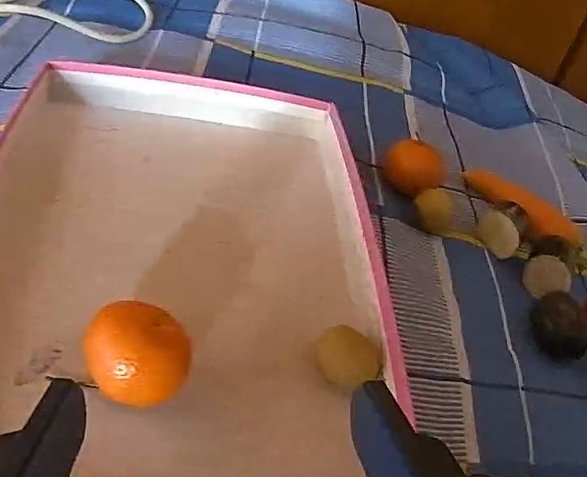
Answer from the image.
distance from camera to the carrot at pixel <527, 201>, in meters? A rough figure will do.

0.33

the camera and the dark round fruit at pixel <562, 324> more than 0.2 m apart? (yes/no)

Yes.

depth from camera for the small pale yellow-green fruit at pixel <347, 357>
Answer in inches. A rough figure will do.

8

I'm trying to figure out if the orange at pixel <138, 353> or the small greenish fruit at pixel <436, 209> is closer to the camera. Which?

orange

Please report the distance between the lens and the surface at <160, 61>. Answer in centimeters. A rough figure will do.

34

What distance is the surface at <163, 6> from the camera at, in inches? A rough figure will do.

16

